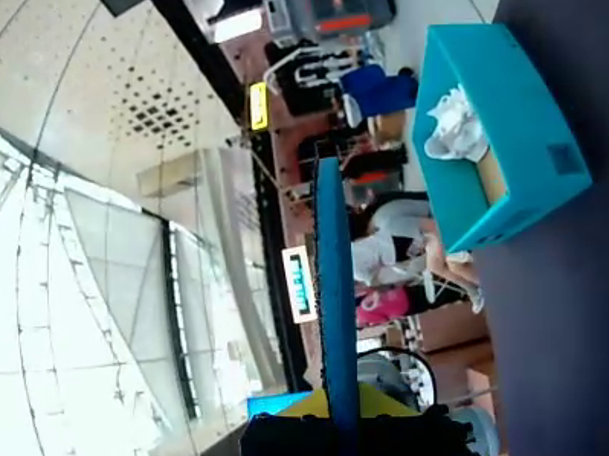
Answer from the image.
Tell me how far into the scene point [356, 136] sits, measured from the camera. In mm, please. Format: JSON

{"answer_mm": 6604}

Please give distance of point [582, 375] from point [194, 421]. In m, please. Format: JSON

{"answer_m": 5.996}

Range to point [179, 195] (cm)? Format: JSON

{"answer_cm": 609.3}

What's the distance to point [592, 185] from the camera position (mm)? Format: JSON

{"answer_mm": 287}

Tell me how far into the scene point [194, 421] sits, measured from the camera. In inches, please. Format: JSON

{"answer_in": 187.8}

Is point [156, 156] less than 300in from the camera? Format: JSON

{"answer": true}

